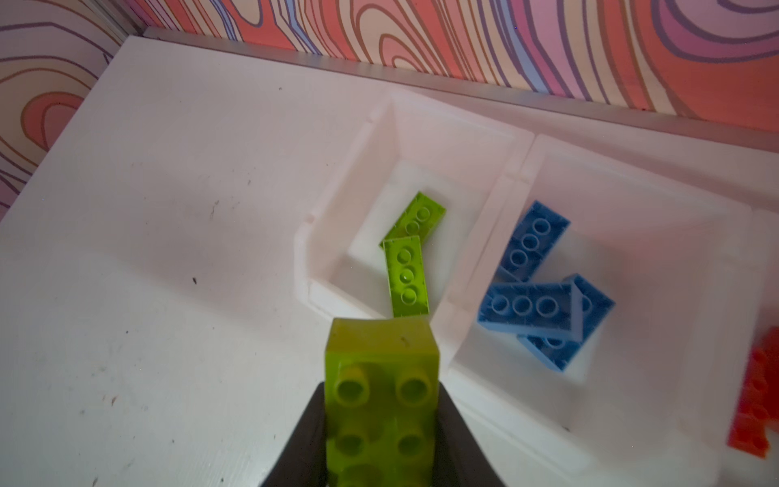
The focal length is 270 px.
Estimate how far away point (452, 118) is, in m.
0.21
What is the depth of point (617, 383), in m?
0.18
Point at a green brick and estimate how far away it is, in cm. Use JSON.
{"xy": [379, 354], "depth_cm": 7.2}
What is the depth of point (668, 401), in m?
0.14
